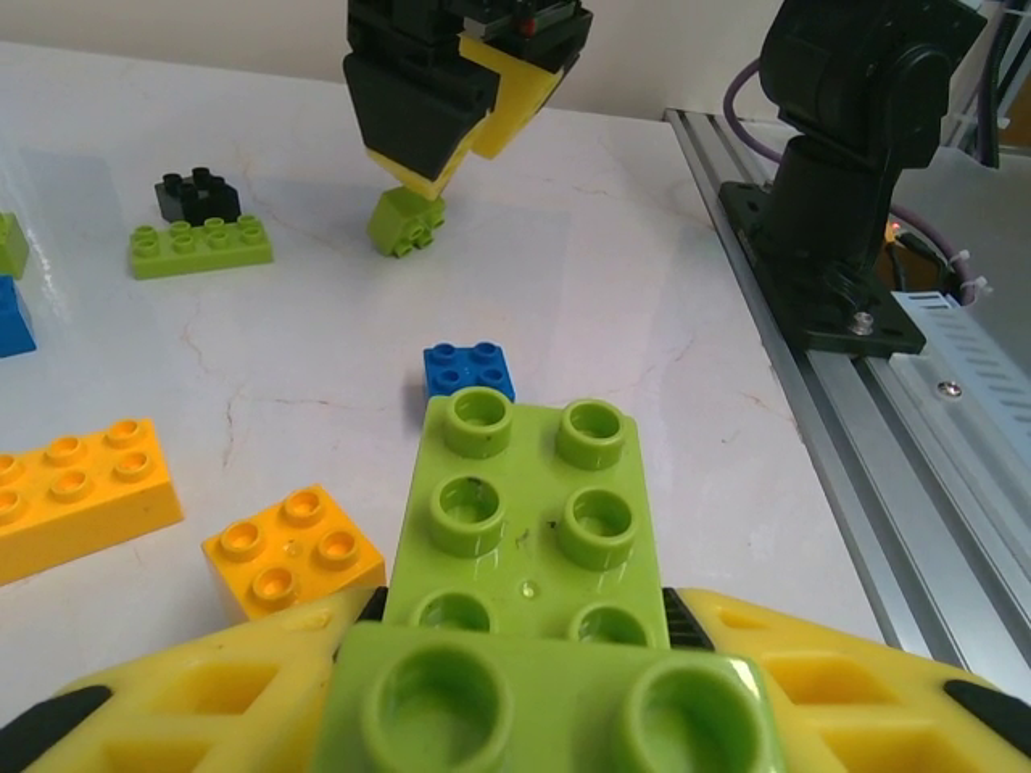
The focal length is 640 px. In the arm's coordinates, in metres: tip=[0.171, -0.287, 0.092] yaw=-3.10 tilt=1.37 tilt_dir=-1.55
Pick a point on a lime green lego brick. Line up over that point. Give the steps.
Lime green lego brick: pixel (532, 508)
Spot straight below the gripper: (526, 621)
Error right in the image ~ -0.001 m
Error up in the image ~ 0.003 m
Image right, in the arm's axes = (cos(yaw), sin(yaw)) = (cos(-3.10), sin(-3.10)) = (-0.999, -0.042)
Image up, in the arm's axes = (-sin(yaw), cos(yaw)) = (0.042, -0.999)
Move = error right * image right + error up * image up = -0.001 * (-0.999, -0.042) + 0.003 * (0.042, -0.999) = (0.001, -0.003) m
Goal = tip + move = (0.171, -0.287) + (0.001, -0.003) = (0.172, -0.290) m
Length of the move = sqrt(0.001**2 + (-0.003)**2) = 0.003 m
Lined up already (within 0.02 m)? 0.003 < 0.02, so yes
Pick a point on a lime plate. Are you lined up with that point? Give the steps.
Lime plate: pixel (202, 245)
Spot straight below the gripper: (526, 621)
Error right in the image ~ -0.155 m
Error up in the image ~ 0.241 m
Image right, in the arm's axes = (cos(yaw), sin(yaw)) = (cos(-3.10), sin(-3.10)) = (-0.999, -0.042)
Image up, in the arm's axes = (-sin(yaw), cos(yaw)) = (0.042, -0.999)
Move = error right * image right + error up * image up = -0.155 * (-0.999, -0.042) + 0.241 * (0.042, -0.999) = (0.165, -0.234) m
Goal = tip + move = (0.171, -0.287) + (0.165, -0.234) = (0.336, -0.521) m
Length of the move = sqrt(0.165**2 + (-0.234)**2) = 0.286 m
Lined up (within 0.02 m)? 0.286 >= 0.02, so no
